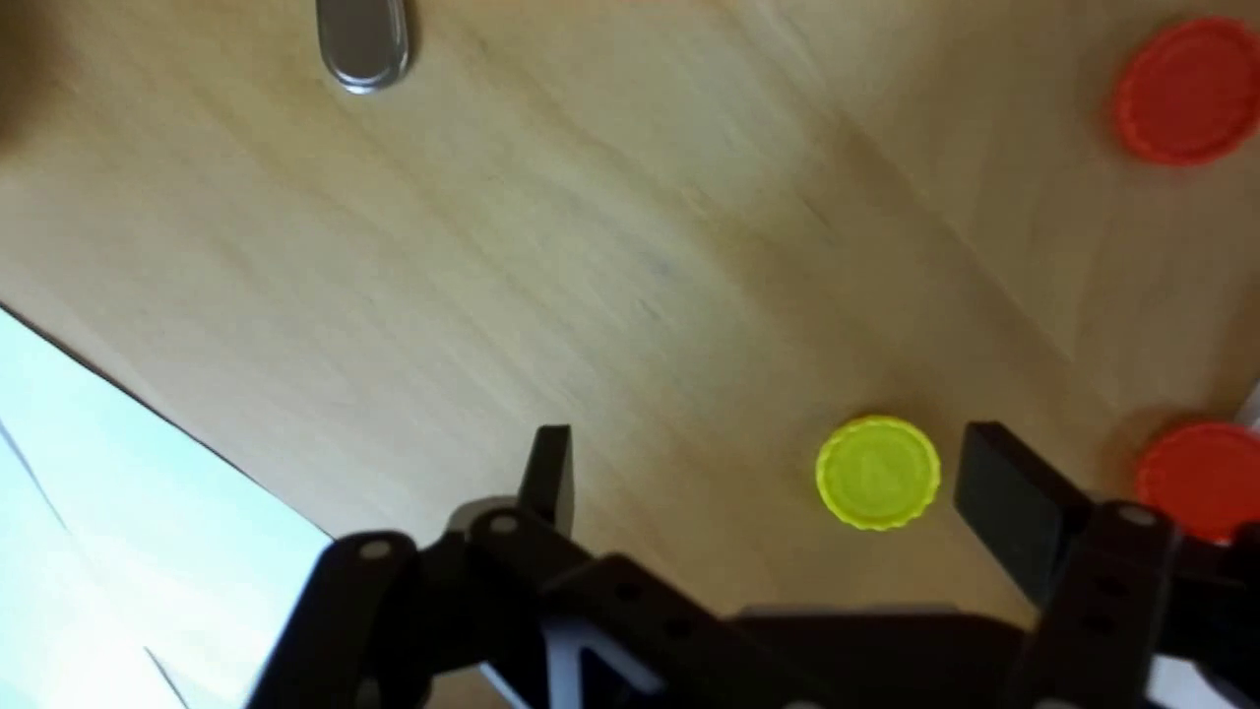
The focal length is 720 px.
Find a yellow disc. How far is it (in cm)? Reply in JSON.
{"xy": [879, 473], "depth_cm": 19.4}
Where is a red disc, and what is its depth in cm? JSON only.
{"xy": [1204, 479], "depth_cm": 18.3}
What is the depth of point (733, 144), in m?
0.183
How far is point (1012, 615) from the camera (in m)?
0.206
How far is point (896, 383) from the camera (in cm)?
19.3
